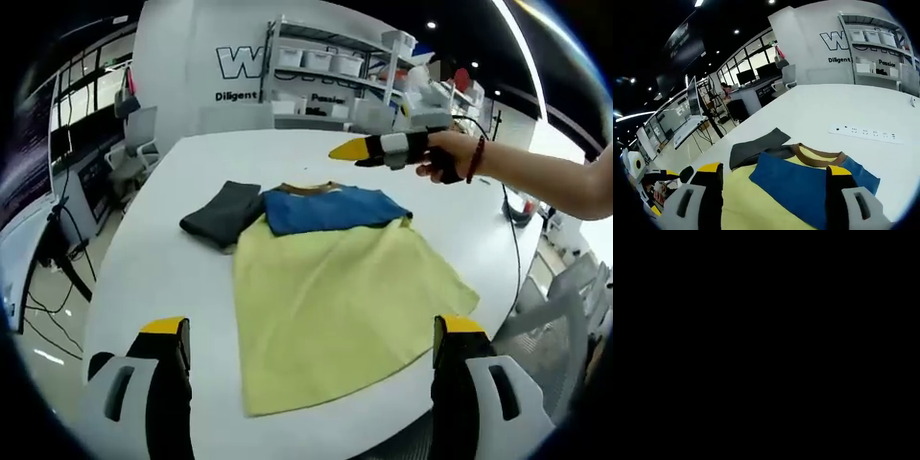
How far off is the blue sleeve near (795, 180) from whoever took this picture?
0.189 m
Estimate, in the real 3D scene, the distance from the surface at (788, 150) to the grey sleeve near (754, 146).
0.119 m
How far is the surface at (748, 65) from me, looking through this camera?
3.866 m
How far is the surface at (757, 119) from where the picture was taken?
0.540 m
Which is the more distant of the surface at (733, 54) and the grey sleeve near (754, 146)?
The surface at (733, 54)
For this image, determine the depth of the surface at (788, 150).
0.280 m
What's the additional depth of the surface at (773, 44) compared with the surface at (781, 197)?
2.532 m
